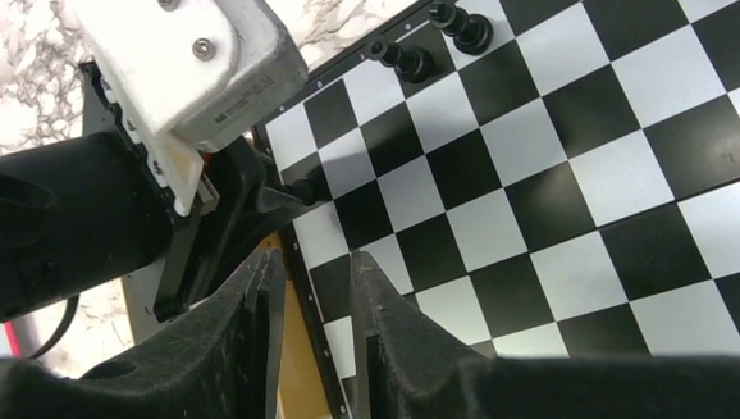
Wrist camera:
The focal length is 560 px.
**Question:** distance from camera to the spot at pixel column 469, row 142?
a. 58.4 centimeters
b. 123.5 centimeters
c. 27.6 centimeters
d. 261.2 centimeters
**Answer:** c

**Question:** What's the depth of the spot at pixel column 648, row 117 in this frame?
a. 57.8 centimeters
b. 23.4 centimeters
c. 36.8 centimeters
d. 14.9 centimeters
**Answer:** b

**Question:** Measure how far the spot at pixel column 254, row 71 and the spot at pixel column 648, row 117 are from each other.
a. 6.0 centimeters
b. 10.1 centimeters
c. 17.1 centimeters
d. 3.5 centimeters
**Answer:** c

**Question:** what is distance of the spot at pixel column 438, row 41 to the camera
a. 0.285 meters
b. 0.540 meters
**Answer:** a

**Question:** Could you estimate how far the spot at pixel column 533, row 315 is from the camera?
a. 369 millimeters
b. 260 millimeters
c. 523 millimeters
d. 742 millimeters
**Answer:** b

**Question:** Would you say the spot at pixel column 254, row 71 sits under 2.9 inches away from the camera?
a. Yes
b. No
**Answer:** b

